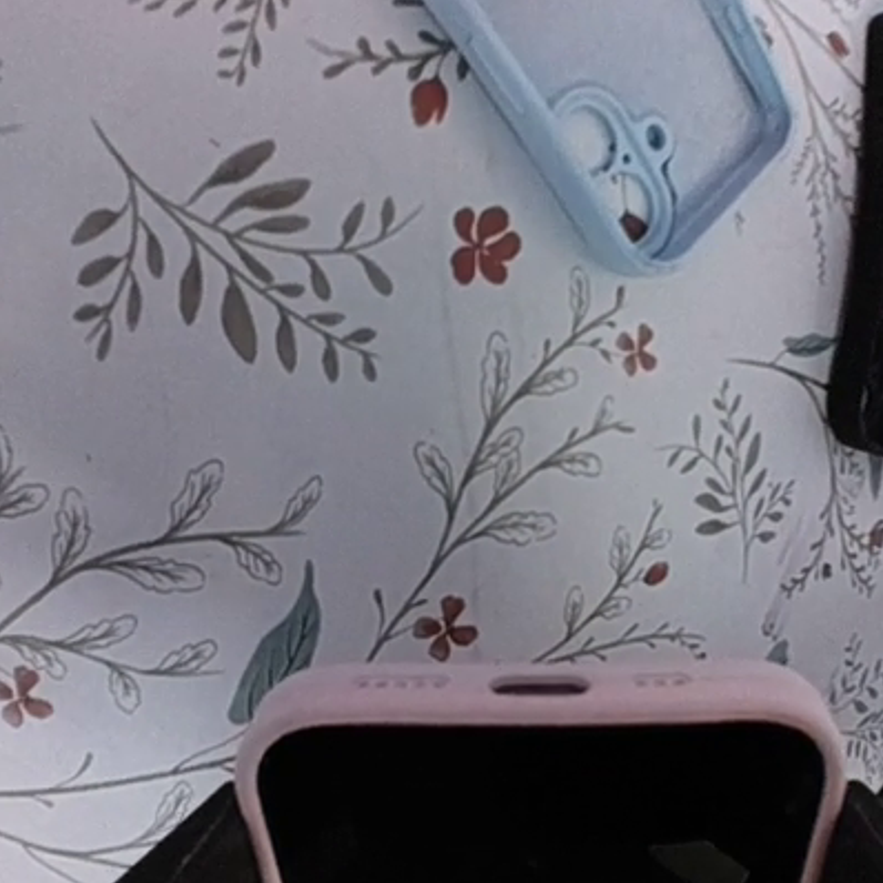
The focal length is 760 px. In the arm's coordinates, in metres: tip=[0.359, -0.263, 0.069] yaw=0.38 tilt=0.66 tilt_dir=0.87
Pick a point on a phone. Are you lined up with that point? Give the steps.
Phone: at (469, 828)
Spot straight below the gripper: (542, 830)
Offset right in the image ≈ -0.013 m
Offset up in the image ≈ 0.007 m
Image right, in the arm's axes = (cos(yaw), sin(yaw)) = (cos(0.38), sin(0.38)) = (0.929, 0.371)
Image up, in the arm's axes = (-sin(yaw), cos(yaw)) = (-0.371, 0.929)
Move = offset right × image right + offset up × image up = -0.013 × (0.929, 0.371) + 0.007 × (-0.371, 0.929) = (-0.015, 0.002) m
Target = tip + move = (0.359, -0.263) + (-0.015, 0.002) = (0.344, -0.261) m
Length of the move = √((-0.015)² + 0.002²) = 0.015 m
Lined up (within 0.02 m)? 0.015 < 0.02, so yes
